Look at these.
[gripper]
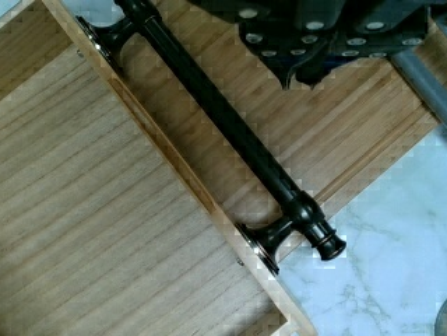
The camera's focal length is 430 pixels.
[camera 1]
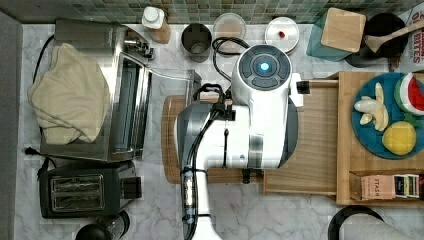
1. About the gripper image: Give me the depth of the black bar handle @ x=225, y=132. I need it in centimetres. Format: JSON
{"answer_cm": 37.4}
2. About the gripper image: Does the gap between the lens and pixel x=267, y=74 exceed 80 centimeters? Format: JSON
{"answer": false}
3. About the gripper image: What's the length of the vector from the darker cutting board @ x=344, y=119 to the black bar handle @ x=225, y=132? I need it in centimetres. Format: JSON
{"answer_cm": 13.2}
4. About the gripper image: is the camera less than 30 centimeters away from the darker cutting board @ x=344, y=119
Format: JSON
{"answer": false}
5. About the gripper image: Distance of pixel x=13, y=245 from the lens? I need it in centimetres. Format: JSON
{"answer_cm": 43.6}
